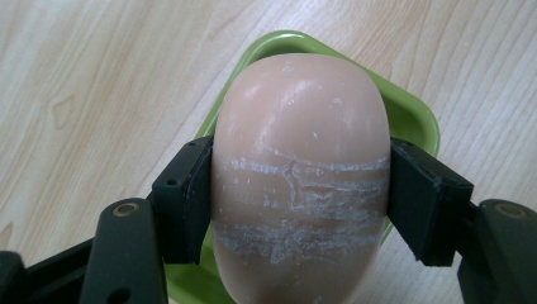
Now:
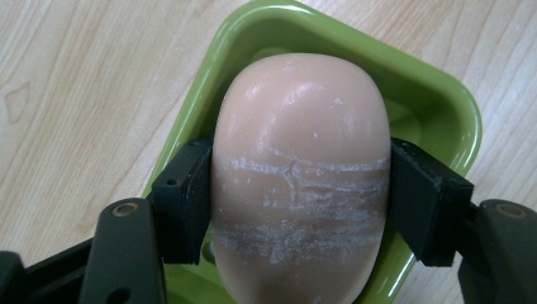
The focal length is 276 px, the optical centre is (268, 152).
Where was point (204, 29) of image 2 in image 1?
[216, 50]
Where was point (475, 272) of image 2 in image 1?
on the gripper
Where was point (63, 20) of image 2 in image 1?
[102, 45]
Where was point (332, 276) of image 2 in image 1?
moved
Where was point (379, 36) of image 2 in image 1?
[356, 53]
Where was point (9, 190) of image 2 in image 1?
[54, 185]
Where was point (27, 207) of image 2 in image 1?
[68, 199]
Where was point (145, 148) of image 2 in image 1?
[168, 147]
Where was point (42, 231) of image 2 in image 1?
[80, 219]
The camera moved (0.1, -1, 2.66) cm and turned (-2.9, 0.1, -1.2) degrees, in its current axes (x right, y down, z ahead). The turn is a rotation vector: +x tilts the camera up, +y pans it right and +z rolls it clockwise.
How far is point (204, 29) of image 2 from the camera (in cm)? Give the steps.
Match in image 1: (216, 50)
Lens distortion: small
With the camera's turn undone = (216, 50) rotated by (2.9, -0.1, 1.2) degrees = (217, 33)
Parallax in x = 217 - 204 = 13 px
Pixels from centre = 217 - 268 = -51 px
Depth = (focal length * move right - pixels from centre * move ahead) / parallax = (276 * 0.1 - (-51) * 2.66) / 13 = (27.6 - (-135.66)) / 13 = 163.26 / 13 = 12.6 cm
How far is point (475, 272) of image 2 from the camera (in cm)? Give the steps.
Match in image 1: it moves with the camera, so can't triangulate
Estimated depth ≈ 6.4 cm
